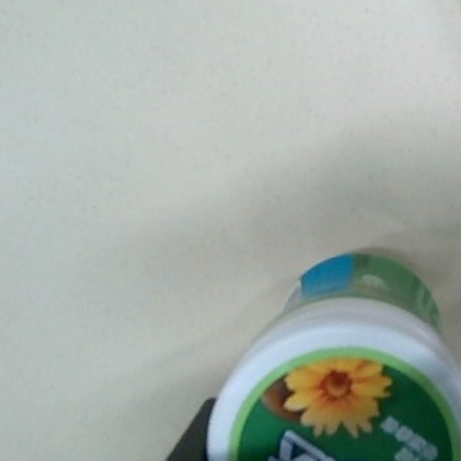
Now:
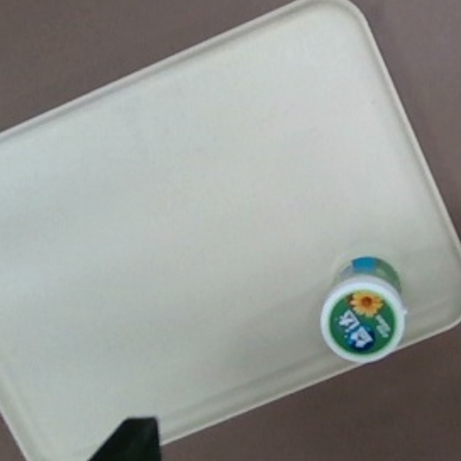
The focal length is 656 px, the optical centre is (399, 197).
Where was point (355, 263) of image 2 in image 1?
[338, 267]
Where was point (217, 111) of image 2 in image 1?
out of view
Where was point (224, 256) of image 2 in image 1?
[65, 256]
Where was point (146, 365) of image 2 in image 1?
out of view
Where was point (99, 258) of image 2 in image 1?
out of view
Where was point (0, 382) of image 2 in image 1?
out of view
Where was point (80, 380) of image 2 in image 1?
out of view
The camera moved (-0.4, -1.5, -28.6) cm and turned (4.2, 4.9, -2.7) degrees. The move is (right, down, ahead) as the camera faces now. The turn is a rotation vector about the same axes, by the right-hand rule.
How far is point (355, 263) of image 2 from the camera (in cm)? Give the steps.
Same point in image 1: (338, 267)
Lens distortion: small
Without the rotation = (338, 267) rotated by (-4.2, -4.9, 2.7) degrees = (275, 313)
Parallax in x = 275 − 355 = -80 px
Pixels from centre = 275 − 399 = -124 px
Depth = (focal length × move right − pixels from centre × move ahead) / parallax = (656 × (-0.4) − (-124) × (-28.6)) / (-80) = (-262.4 − 3546.4) / (-80) = -3808.8 / (-80) = 47.6 cm
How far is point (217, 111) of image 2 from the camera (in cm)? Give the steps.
Same point in image 1: out of view, so can't triangulate
Depth ≈ 48.9 cm
